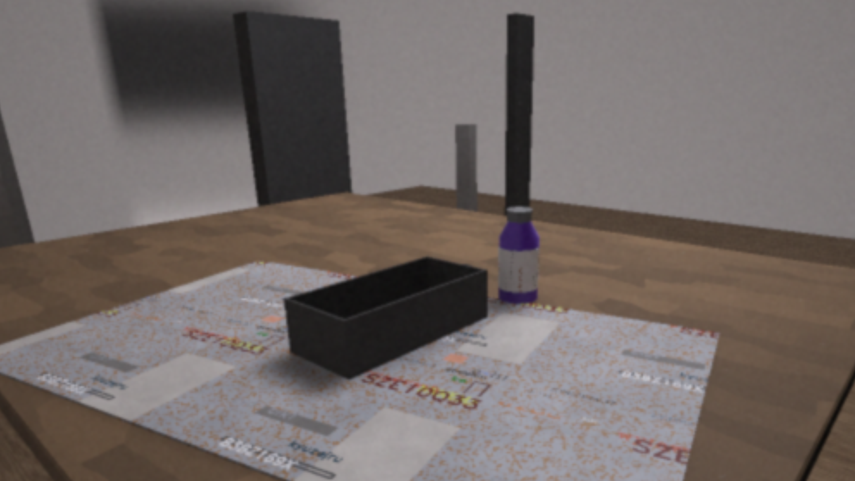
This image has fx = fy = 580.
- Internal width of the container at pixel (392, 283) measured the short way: 8.7 cm
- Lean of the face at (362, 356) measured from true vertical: 0 deg
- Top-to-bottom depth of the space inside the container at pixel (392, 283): 5.4 cm
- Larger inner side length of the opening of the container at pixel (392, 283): 19.2 cm
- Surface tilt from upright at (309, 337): 0 deg
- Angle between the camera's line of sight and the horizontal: 14 deg
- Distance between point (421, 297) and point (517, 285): 16.5 cm
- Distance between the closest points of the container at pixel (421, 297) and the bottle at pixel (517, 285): 5.4 cm
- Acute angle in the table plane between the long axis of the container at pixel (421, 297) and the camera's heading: 45 deg
